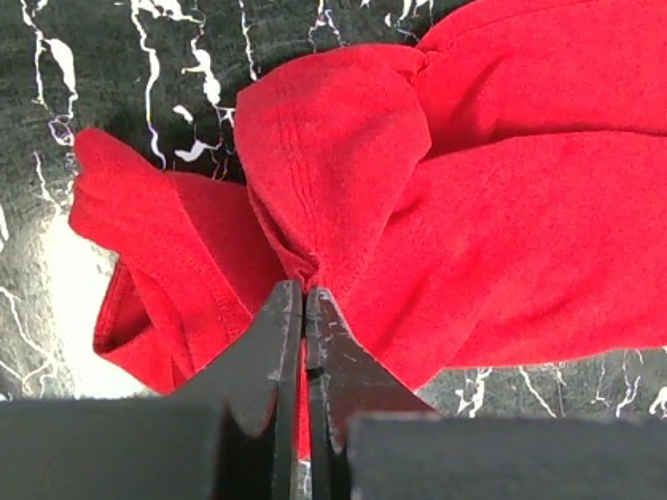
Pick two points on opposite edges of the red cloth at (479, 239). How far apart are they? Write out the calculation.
True size ≈ 19.7 cm
Opposite edges: (437, 24), (503, 363)
Apparent size = √((503 − 437)² + (363 − 24)²) = 345 px
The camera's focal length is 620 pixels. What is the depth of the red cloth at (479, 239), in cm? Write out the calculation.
Depth = focal length × true size ÷ apparent size = 620 × 19.7 ÷ 345 = 35.4 cm
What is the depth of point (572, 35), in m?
0.351
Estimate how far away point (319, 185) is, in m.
0.258
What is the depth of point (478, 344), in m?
0.357
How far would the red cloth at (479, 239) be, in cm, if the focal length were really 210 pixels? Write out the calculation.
Depth = focal length × true size ÷ apparent size = 210 × 19.7 ÷ 345 = 12.0 cm
